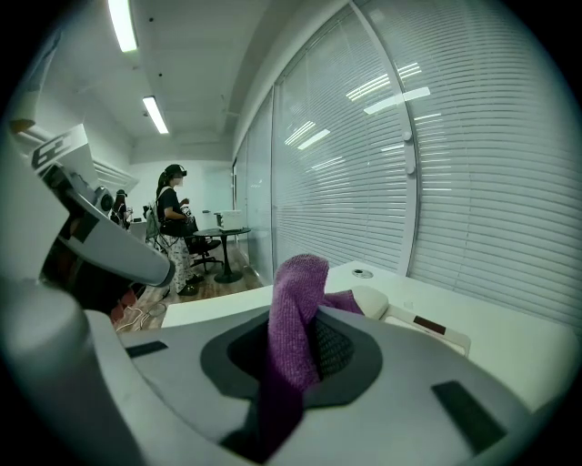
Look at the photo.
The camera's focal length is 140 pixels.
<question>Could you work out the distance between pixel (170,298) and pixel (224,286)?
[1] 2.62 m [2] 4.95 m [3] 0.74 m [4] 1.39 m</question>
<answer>3</answer>
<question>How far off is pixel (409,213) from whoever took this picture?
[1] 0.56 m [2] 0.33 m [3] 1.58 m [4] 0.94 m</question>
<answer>2</answer>
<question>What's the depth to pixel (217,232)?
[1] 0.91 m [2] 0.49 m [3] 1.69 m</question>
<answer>3</answer>
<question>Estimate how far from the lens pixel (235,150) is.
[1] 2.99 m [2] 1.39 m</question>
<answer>1</answer>
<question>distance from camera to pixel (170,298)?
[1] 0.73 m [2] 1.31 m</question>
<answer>2</answer>
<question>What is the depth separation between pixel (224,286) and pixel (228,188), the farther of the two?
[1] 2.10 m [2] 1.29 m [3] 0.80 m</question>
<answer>1</answer>
